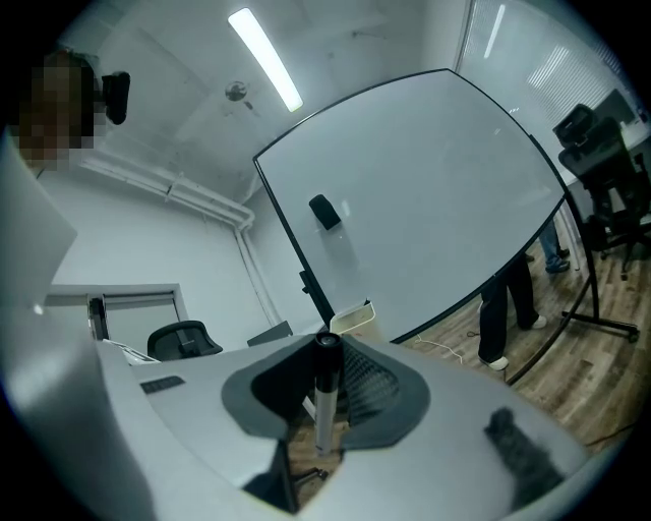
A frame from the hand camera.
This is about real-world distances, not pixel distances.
How far apart, point to point, are pixel <462, 336> and pixel <335, 382>?

1809 millimetres

How far apart, point to point, are pixel <440, 220> and the white whiteboard marker at <322, 402>?

490 millimetres

How far apart, point to point, are pixel <431, 226> and pixel <427, 136>?

337 millimetres

How far apart, point to point, are pixel <273, 248> and pixel <395, 284>?

2373 millimetres

What's the distance from my viewpoint to the white whiteboard marker at <322, 402>?

96 millimetres

Give the depth of pixel <440, 220> relative to the camera.

379 millimetres

Estimate the camera's range to pixel <462, 336>.

1134 millimetres

Find the distance between pixel <395, 284> and the camera.

404 millimetres

